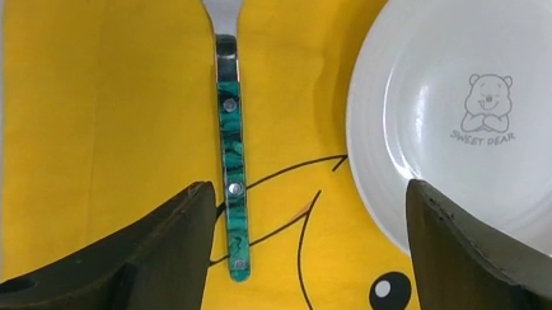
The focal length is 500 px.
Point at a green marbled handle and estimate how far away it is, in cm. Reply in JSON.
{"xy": [229, 95], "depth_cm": 25.9}
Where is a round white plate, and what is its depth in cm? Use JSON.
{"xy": [500, 83], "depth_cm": 30.1}
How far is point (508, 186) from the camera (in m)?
0.316
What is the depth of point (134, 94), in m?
0.254
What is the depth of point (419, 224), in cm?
12.8
